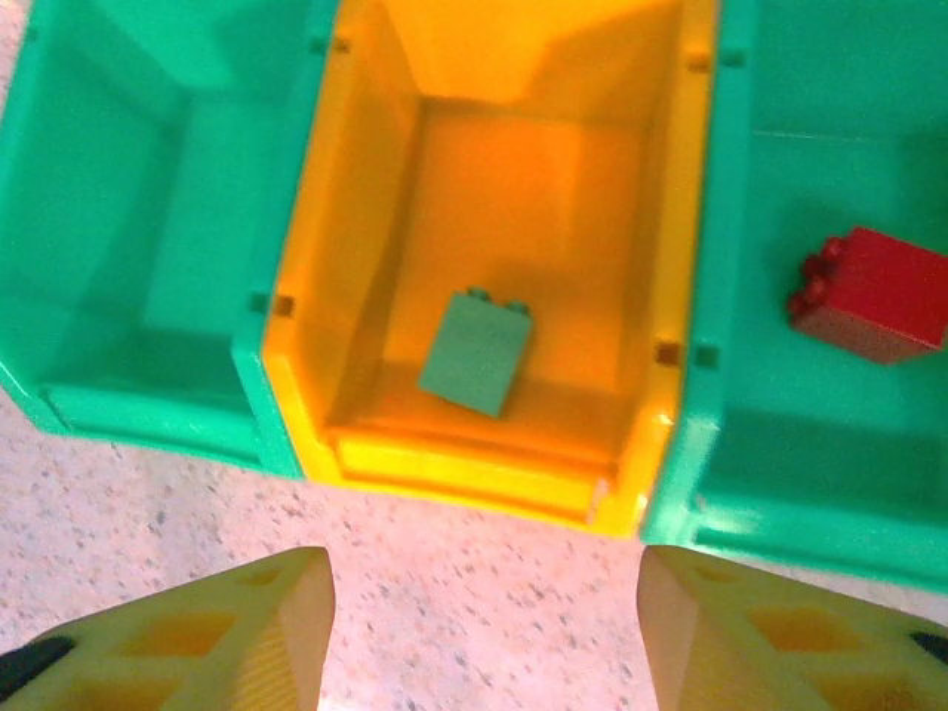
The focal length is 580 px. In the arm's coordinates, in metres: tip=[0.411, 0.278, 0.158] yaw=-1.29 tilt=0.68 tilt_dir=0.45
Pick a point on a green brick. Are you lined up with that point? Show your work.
Green brick: at (477, 353)
Going straight down, the gripper lands at: (533, 522)
Offset right in the picture ≈ -0.016 m
Offset up in the picture ≈ 0.062 m
Picture right, in the arm's axes = (cos(yaw), sin(yaw)) = (cos(-1.29), sin(-1.29)) = (0.277, -0.961)
Picture up, in the arm's axes = (-sin(yaw), cos(yaw)) = (0.961, 0.277)
Move = offset right × picture right + offset up × picture up = -0.016 × (0.277, -0.961) + 0.062 × (0.961, 0.277) = (0.055, 0.033) m
Target = tip + move = (0.411, 0.278) + (0.055, 0.033) = (0.466, 0.311) m
Length of the move = √(0.055² + 0.033²) = 0.064 m
Lined up (within 0.02 m)? 0.064 ≥ 0.02, so no
